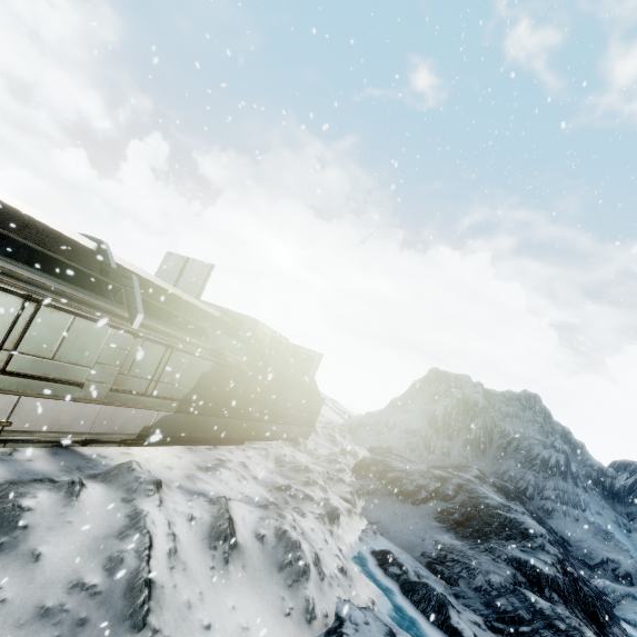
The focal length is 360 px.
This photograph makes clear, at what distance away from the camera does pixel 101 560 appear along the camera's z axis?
5.24 m

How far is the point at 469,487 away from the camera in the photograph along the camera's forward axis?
64.4 feet

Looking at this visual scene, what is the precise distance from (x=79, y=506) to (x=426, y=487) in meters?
16.8

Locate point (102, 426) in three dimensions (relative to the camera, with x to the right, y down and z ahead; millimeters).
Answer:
(-5229, 2632, 8608)

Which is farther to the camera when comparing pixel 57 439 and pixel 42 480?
pixel 57 439

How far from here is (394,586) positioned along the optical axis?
10.1 metres

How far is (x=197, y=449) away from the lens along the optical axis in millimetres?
11689

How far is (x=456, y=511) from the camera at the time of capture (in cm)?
1606

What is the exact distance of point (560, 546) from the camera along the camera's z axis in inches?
855

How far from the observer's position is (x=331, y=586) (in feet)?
26.2

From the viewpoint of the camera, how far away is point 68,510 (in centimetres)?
573

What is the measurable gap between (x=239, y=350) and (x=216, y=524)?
750 cm

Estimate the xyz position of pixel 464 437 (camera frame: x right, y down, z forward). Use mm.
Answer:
(13319, 10943, 32513)

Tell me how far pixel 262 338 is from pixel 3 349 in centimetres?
1132

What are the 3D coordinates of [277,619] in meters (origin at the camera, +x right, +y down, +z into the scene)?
(-0.74, 5.46, 6.41)

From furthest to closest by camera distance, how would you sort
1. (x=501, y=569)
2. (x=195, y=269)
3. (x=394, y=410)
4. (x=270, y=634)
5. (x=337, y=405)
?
(x=337, y=405), (x=394, y=410), (x=195, y=269), (x=501, y=569), (x=270, y=634)

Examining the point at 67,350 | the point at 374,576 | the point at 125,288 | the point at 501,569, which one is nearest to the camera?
the point at 67,350

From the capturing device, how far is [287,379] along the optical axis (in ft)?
50.5

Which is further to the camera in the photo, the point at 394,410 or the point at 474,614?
the point at 394,410

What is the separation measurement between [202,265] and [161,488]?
43.3 ft

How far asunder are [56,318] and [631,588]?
28443mm

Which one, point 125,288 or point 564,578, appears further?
point 564,578

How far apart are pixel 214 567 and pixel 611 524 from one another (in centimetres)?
3502
